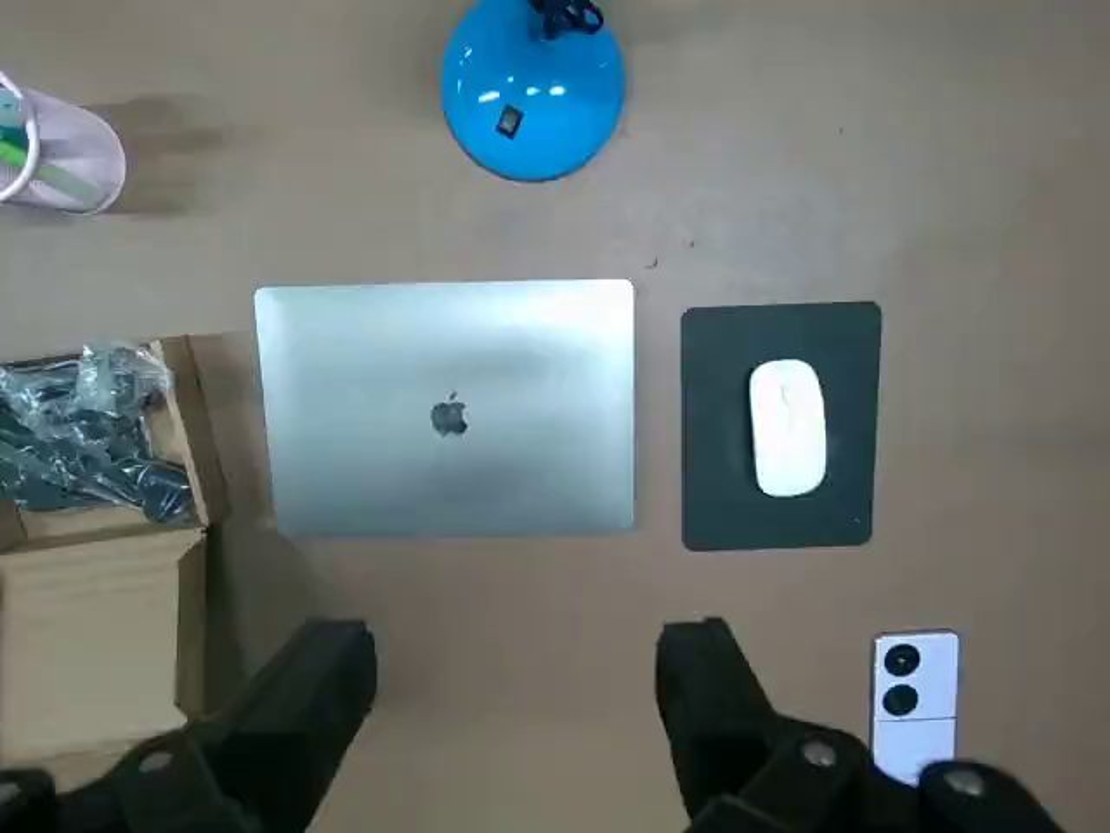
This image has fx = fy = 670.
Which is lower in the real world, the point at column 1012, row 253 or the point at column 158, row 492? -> the point at column 1012, row 253
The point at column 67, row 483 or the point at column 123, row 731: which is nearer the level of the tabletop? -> the point at column 67, row 483
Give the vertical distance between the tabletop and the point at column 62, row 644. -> 6 centimetres
